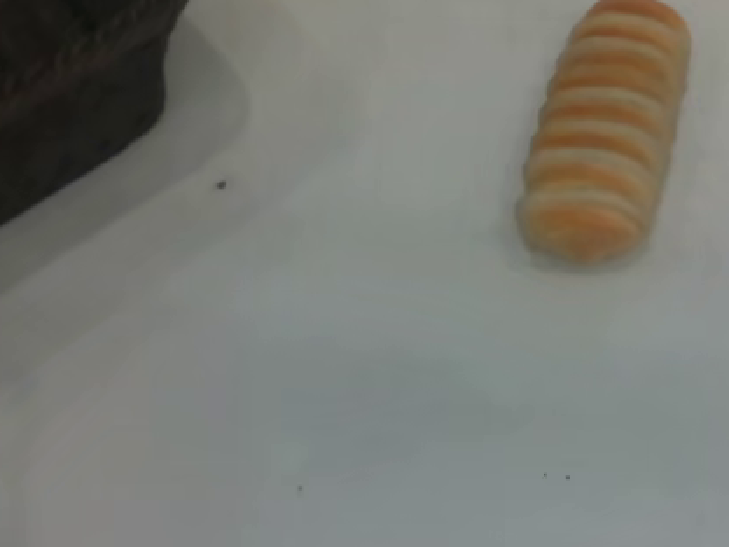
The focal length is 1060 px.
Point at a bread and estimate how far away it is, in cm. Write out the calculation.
Pixel: (605, 124)
Endpoints: (541, 113), (672, 146)
Apparent size = sqrt((672 - 541)**2 + (146 - 113)**2) = 135 px
True size ~ 6.2 cm
Distance from the camera = focal length * true size / apparent size = 1060 * 6.2 / 135 = 48.7 cm
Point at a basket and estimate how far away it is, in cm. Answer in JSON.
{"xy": [13, 46], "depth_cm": 52.6}
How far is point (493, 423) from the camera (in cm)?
46.7
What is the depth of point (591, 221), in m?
0.467
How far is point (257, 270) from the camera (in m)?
0.514
